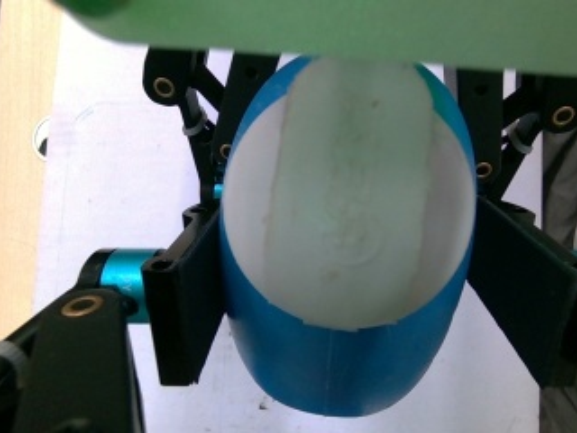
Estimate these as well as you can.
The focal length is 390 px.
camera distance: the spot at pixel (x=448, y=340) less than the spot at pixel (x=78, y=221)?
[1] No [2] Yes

2

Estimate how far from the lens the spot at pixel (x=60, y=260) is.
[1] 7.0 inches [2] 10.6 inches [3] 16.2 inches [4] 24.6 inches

3

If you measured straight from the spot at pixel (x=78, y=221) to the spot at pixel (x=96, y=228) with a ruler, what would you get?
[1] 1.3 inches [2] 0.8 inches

2

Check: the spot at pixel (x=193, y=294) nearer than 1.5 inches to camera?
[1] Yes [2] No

2

